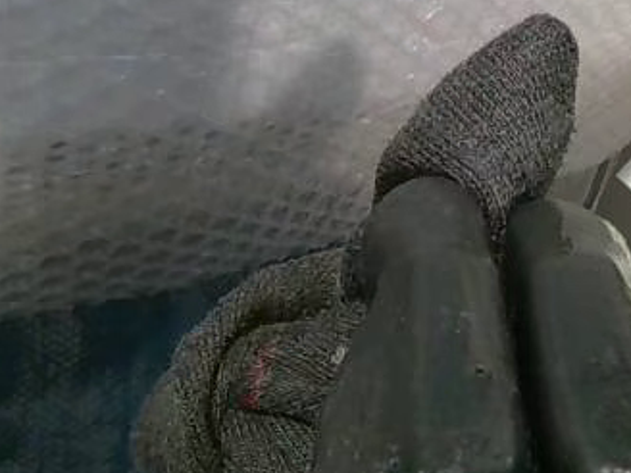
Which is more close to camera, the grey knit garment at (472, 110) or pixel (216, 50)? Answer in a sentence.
The grey knit garment at (472, 110) is the nearer one.
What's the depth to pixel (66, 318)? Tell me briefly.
About 22.4 cm from the camera.
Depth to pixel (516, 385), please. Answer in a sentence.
Pixel (516, 385) sits about 6.4 cm away.
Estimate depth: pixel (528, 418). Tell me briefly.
Depth: 6.4 cm.
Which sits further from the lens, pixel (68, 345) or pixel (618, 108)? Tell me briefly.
Farther: pixel (618, 108)
